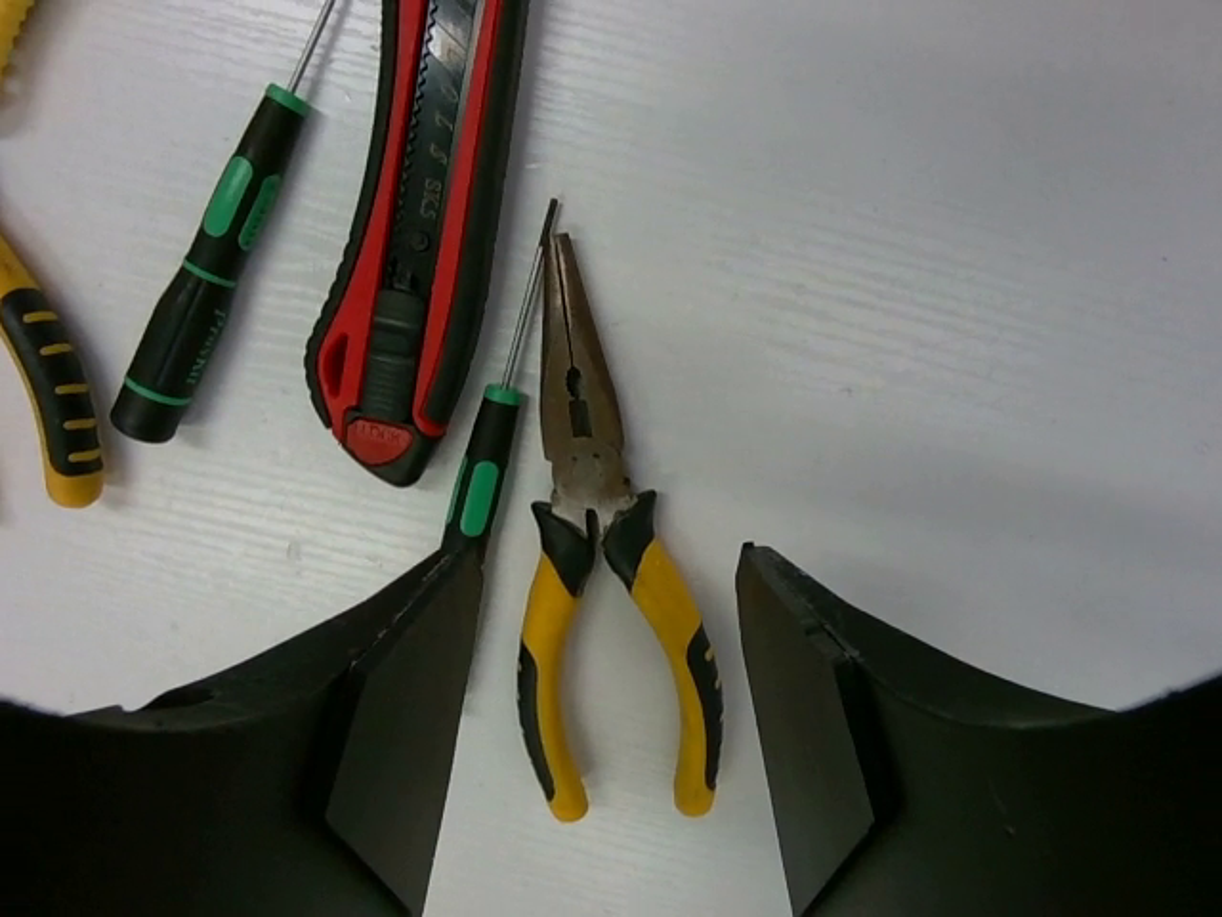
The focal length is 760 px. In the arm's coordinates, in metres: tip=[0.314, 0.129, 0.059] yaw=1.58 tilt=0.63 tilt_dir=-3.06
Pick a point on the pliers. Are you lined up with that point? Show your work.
Pliers: at (596, 507)
Going straight down, the gripper lands at: (618, 493)
Gap right in the image: about -0.006 m
Gap up in the image: about -0.004 m
Image right, in the arm's axes = (cos(yaw), sin(yaw)) = (cos(1.58), sin(1.58)) = (-0.009, 1.000)
Image up, in the arm's axes = (-sin(yaw), cos(yaw)) = (-1.000, -0.009)
Move = gap right * image right + gap up * image up = -0.006 * (-0.009, 1.000) + (-0.004) * (-1.000, -0.009) = (0.004, -0.006) m
Goal = tip + move = (0.314, 0.129) + (0.004, -0.006) = (0.318, 0.123) m
Distance to move = sqrt(0.004^2 + (-0.006)^2) = 0.007 m
Lined up (within 0.02 m)? 0.007 < 0.02, so yes
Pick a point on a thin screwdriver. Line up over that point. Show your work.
Thin screwdriver: at (188, 319)
Going straight down, the gripper lands at: (618, 493)
Gap right in the image: about -0.111 m
Gap up in the image: about 0.046 m
Image right, in the arm's axes = (cos(yaw), sin(yaw)) = (cos(1.58), sin(1.58)) = (-0.009, 1.000)
Image up, in the arm's axes = (-sin(yaw), cos(yaw)) = (-1.000, -0.009)
Move = gap right * image right + gap up * image up = -0.111 * (-0.009, 1.000) + 0.046 * (-1.000, -0.009) = (-0.045, -0.111) m
Goal = tip + move = (0.314, 0.129) + (-0.045, -0.111) = (0.269, 0.018) m
Distance to move = sqrt((-0.045)^2 + (-0.111)^2) = 0.120 m
Lined up to begin with (within 0.02 m)? 0.120 >= 0.02, so no
